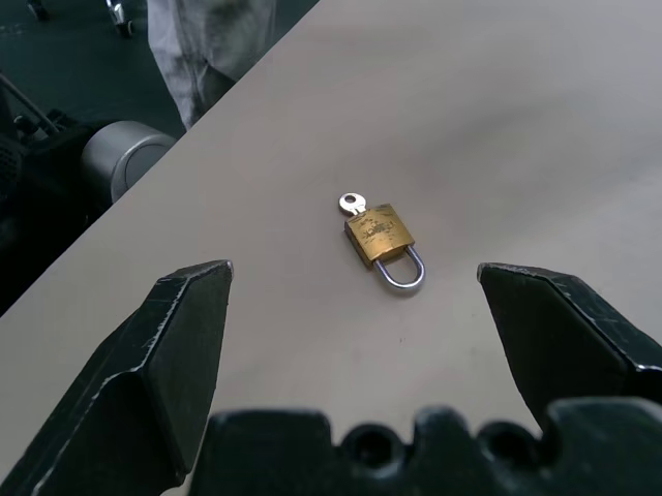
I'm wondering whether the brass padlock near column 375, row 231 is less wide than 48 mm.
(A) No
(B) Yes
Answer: (B)
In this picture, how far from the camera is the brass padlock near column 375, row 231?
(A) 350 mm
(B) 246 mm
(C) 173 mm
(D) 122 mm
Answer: (C)
